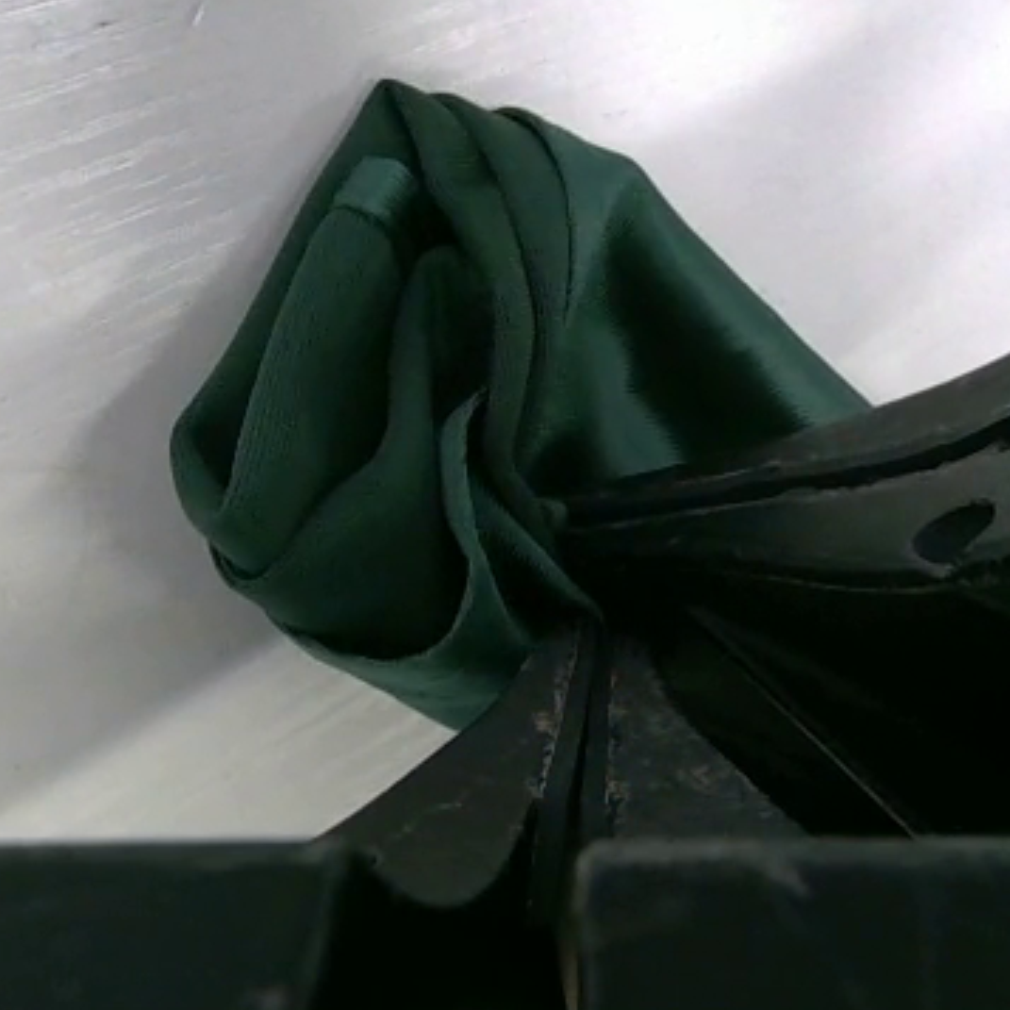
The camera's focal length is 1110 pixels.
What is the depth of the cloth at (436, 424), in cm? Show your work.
Actual span ≈ 8.1 cm
Endpoints: (254, 600), (665, 204)
Apparent span = √((665 - 254)² + (600 - 204)²) = 571 px
Depth = focal length · actual span / apparent span = 1110 · 8.1 / 571 = 15.7 cm
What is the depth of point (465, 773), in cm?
9.3
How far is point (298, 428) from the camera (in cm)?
14.0
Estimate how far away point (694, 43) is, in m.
0.173
